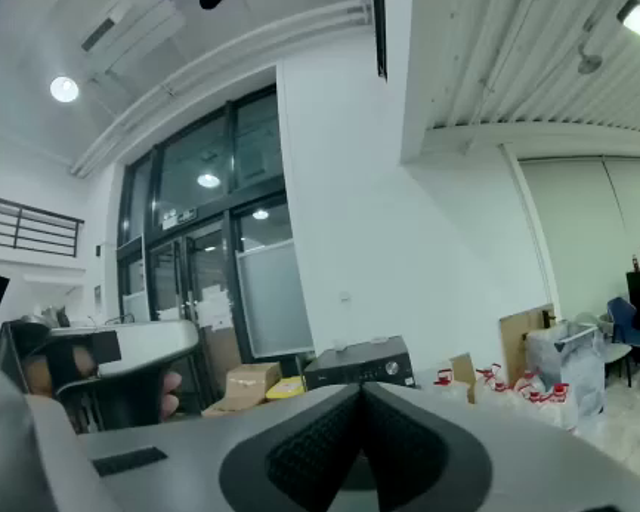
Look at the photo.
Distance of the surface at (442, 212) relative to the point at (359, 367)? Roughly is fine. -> Measured point to point, the point at (359, 367) and the surface at (442, 212) are 1.6 m apart.
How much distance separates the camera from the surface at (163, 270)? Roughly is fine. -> From the lens, the surface at (163, 270) is about 3.0 m away.
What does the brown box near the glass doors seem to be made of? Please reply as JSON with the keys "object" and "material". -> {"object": "brown box", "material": "cardboard"}
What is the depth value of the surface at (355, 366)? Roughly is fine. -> In this image, the depth of the surface at (355, 366) is roughly 1.1 m.
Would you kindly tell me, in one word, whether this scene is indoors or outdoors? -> Indoors
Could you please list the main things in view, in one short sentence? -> I can see a black boxy device, a brown box, white containers with red tops, dark-framed glass doors, some chairs and part of a person's hand.
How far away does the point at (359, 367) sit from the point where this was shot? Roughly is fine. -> The depth of the point at (359, 367) is 1.1 m.
